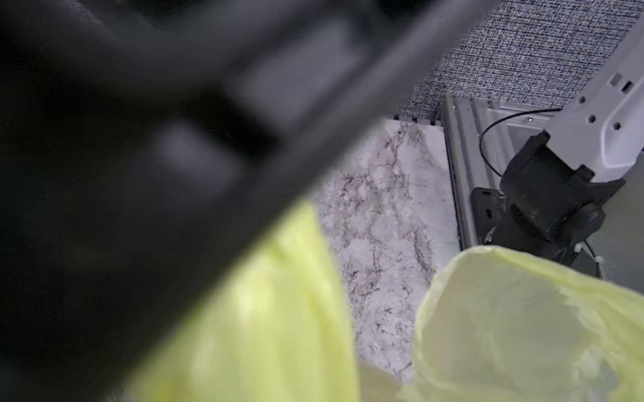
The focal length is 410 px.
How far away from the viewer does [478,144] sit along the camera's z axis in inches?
24.30

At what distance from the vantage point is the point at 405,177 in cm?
55.7

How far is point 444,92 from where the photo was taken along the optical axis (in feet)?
2.29

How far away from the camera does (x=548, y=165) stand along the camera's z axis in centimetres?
37.6

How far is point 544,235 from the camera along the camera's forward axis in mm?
391

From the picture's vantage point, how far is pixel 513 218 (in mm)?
419

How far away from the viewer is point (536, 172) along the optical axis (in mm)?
382

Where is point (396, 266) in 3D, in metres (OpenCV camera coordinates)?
(0.082, 0.070, 0.458)

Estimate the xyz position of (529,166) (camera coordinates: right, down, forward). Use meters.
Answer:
(0.185, -0.027, 0.387)

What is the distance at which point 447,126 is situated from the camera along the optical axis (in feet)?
2.11

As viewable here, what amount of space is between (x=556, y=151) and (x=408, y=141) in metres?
0.25

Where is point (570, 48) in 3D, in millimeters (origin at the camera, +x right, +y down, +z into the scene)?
(359, -206, 643)

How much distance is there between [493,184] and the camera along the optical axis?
0.57 metres
